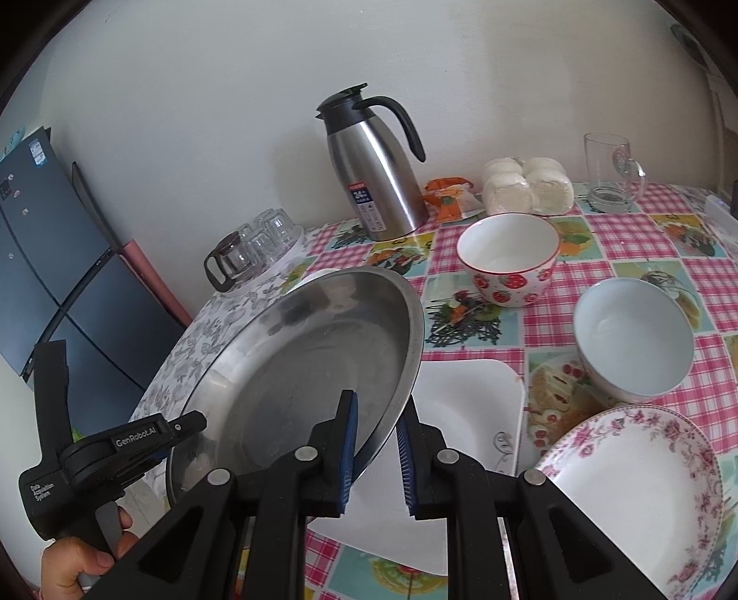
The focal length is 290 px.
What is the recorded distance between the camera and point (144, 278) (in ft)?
3.939

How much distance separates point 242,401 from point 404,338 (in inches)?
5.89

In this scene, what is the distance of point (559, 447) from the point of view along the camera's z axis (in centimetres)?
13.8

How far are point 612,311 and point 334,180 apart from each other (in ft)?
2.027

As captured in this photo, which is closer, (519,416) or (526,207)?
(519,416)

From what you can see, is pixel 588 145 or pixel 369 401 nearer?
pixel 369 401

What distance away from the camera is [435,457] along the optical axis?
0.073 meters

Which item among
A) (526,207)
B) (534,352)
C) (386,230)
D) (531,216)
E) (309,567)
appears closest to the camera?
(309,567)

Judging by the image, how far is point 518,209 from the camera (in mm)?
372

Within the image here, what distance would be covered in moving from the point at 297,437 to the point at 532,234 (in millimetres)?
304

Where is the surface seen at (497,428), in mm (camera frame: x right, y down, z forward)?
(95, 93, 181)

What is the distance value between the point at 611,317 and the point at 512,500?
214 mm

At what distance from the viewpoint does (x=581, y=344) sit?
15.9cm

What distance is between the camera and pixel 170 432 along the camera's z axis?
13.8 cm

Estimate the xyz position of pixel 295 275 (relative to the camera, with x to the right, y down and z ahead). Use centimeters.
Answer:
(-14.3, -5.0, 55.0)

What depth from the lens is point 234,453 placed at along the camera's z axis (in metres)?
0.173

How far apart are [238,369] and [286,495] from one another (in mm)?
197

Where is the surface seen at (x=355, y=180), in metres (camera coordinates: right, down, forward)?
(-0.023, -0.198, 0.446)

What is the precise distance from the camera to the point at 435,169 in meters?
0.544

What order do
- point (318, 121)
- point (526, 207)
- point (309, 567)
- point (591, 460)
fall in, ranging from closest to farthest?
point (591, 460) < point (309, 567) < point (526, 207) < point (318, 121)

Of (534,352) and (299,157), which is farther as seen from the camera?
(299,157)

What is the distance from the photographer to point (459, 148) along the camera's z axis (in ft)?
1.620

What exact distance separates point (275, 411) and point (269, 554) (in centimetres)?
15.6
